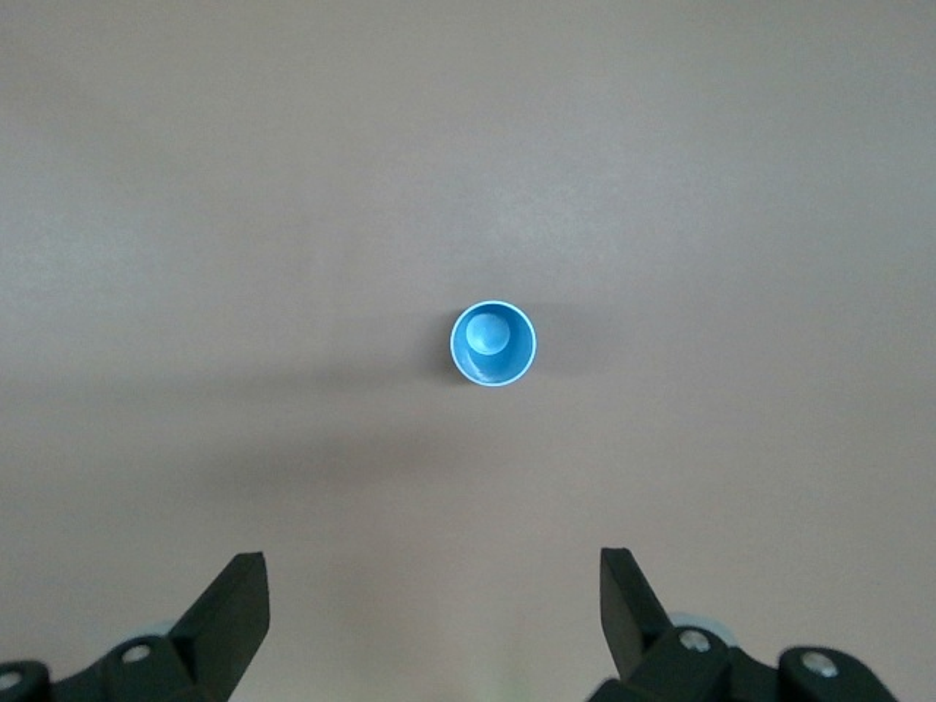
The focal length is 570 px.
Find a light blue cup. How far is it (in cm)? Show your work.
Pixel: (492, 335)
Edge pixels: (451, 342), (536, 342)
Size in pixels = 536 − 451 = 85 px
True size ≈ 9.1 cm
Distance from the camera = focal length × true size / size in pixels = 570 × 9.1 / 85 = 61.0 cm
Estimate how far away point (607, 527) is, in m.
0.65
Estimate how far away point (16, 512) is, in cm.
64.5
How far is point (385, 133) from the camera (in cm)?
59.2
